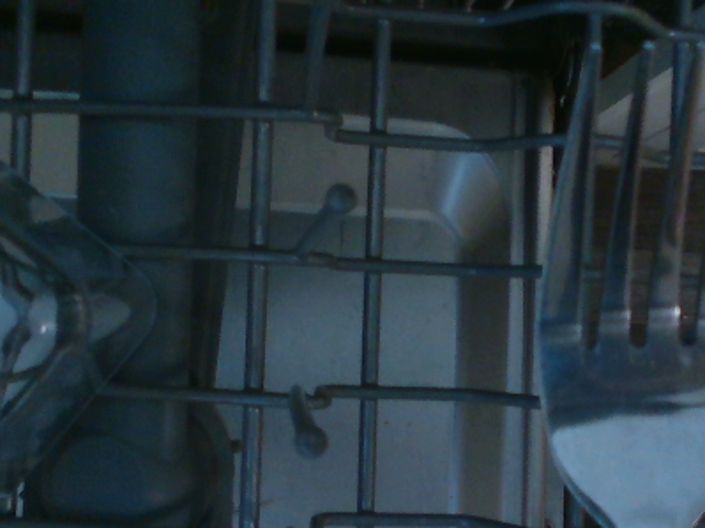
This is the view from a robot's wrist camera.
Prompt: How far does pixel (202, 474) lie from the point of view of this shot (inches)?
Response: 10.4

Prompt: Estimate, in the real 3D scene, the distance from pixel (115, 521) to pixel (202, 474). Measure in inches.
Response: 0.9

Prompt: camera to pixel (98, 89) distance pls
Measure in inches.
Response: 10.2

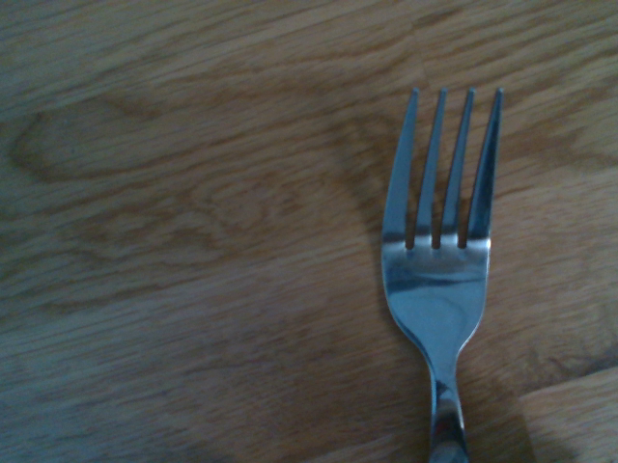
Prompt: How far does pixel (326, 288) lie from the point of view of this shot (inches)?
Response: 5.9

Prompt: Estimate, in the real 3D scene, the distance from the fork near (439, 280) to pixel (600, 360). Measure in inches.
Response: 1.9

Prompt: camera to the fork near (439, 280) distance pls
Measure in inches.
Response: 5.9

